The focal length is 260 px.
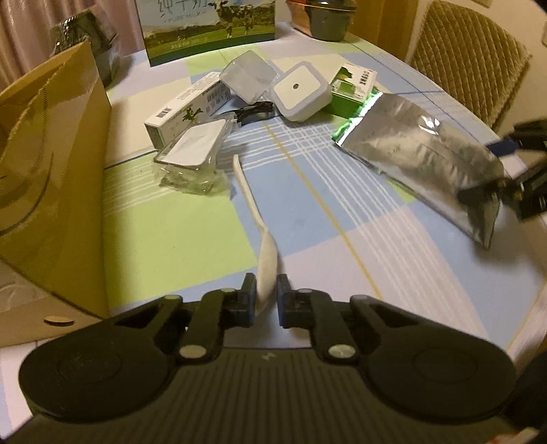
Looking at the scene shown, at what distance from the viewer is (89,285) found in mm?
145

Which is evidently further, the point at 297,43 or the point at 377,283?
the point at 297,43

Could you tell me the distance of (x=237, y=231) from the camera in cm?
20.2

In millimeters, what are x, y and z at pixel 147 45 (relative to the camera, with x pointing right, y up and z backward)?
(-232, 329, -365)

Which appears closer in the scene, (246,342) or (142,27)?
(246,342)

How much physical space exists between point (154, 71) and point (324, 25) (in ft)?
1.20

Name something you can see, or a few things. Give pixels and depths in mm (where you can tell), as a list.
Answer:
- white plastic spoon [255, 212]: 210 mm
- black cable [255, 111]
- white square night light [301, 92]: 259 mm
- pouch [420, 153]: 199 mm
- white toothpaste box [185, 109]: 249 mm

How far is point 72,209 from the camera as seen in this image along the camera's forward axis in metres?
0.15

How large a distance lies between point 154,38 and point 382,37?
80.1cm

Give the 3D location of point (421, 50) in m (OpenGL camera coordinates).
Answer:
(0.568, 0.620, -0.669)

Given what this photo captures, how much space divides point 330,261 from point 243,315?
4.11 inches

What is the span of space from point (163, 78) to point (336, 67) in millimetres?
304

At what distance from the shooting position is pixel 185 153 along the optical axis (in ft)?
0.70

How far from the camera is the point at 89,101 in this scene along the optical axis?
0.731 feet

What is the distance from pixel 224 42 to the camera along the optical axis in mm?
429

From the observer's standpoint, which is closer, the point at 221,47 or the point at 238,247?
the point at 238,247

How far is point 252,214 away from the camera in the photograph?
21.0 cm

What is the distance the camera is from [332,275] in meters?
0.18
